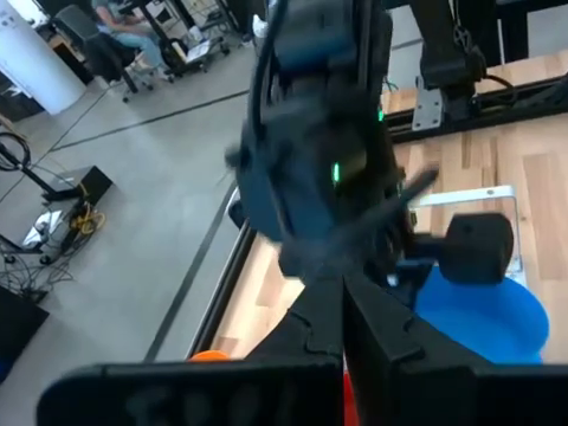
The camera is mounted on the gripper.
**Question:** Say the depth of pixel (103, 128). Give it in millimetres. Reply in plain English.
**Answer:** The distance from the camera to pixel (103, 128) is 4638 millimetres.

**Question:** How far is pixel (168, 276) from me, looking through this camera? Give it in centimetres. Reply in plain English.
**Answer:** Relative to the camera, pixel (168, 276) sits at a depth of 225.1 centimetres.

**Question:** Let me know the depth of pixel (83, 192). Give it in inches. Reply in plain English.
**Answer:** The depth of pixel (83, 192) is 126.8 inches.

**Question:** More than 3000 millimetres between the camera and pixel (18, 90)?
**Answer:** yes

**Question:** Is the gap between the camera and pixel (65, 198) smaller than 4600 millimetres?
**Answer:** yes

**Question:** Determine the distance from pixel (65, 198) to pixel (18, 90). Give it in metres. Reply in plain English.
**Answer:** Going straight from pixel (65, 198) to pixel (18, 90) covers 3.100 metres.

